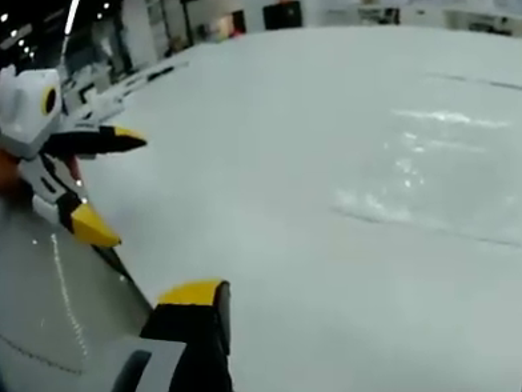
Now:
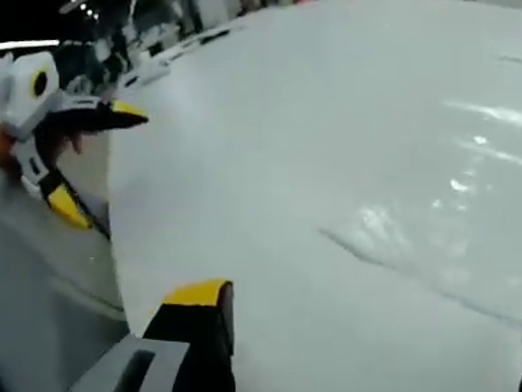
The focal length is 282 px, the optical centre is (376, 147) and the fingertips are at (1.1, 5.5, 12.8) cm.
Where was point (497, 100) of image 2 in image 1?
[433, 111]
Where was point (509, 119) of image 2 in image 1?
[448, 126]
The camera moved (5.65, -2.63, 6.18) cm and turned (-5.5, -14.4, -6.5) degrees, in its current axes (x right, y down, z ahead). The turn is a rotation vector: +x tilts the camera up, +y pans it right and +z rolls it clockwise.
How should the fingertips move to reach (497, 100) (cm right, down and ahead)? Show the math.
Same point in image 1: (433, 111)
Lens distortion: too large to triangulate
Depth by eye ≈ 31.2 cm
Right of the camera ≈ 14.4 cm
Down from the camera ≈ -5.6 cm
Offset = (right, down, depth) - fingertips = (14.4, -5.6, 31.2) - (1.1, 5.5, 12.8) = (13.3, -11.1, 18.4) cm
If I closed now, would that point be between the fingertips? no
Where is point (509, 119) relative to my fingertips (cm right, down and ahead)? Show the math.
Same point in image 1: (448, 126)
Lens distortion: too large to triangulate
Depth by eye ≈ 27.9 cm
Right of the camera ≈ 14.3 cm
Down from the camera ≈ -3.0 cm
Offset = (right, down, depth) - fingertips = (14.3, -3.0, 27.9) - (1.1, 5.5, 12.8) = (13.2, -8.5, 15.1) cm
If I closed now, would that point be between the fingertips? no
